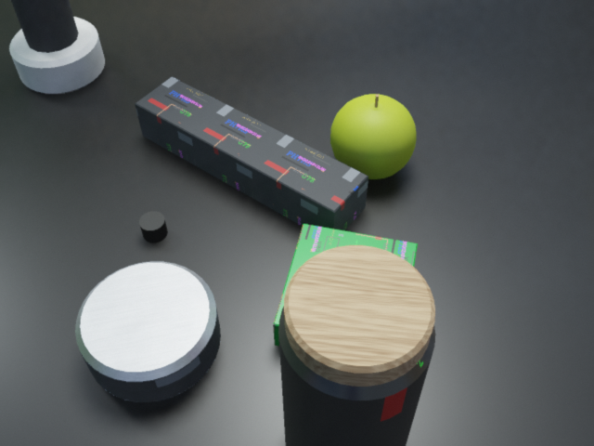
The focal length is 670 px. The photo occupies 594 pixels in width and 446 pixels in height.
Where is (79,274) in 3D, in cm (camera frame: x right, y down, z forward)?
(-15.2, 3.6, 46.8)

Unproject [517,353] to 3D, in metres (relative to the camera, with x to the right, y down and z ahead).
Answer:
(0.139, 0.083, 0.425)

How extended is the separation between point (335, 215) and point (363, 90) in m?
0.177

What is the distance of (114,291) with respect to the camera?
417 millimetres

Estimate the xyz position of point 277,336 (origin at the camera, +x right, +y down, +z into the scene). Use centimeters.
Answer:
(-1.2, 7.1, 42.1)

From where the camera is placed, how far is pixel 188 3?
686 mm

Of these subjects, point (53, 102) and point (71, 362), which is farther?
point (53, 102)

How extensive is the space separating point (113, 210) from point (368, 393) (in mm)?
300

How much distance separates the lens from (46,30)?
56.0 cm

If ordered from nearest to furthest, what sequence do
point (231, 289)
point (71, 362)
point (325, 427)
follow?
point (325, 427) < point (71, 362) < point (231, 289)

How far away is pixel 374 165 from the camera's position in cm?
49.0

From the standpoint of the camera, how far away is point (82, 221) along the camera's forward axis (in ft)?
1.639

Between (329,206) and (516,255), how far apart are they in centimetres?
13.8

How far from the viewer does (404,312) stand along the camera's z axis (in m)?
0.273

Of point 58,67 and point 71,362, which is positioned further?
point 58,67

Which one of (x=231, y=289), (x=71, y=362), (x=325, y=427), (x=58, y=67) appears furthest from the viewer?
(x=58, y=67)

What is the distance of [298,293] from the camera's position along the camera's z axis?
0.279 m

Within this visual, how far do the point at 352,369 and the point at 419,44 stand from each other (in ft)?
1.481

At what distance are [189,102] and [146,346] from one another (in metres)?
0.217

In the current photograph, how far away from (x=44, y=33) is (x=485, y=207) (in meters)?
0.386

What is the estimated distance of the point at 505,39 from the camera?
640 mm

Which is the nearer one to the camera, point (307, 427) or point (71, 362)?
point (307, 427)

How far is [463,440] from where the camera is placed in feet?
1.277
